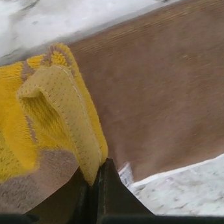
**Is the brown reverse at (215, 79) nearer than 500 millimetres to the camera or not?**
Yes

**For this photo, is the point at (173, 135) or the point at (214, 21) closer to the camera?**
The point at (214, 21)

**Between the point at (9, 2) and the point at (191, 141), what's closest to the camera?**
The point at (9, 2)

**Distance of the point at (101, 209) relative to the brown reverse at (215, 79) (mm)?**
159 millimetres

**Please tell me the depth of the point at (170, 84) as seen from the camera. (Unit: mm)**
206 millimetres

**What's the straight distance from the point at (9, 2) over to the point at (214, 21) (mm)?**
134 millimetres

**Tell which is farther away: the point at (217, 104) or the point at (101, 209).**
The point at (217, 104)

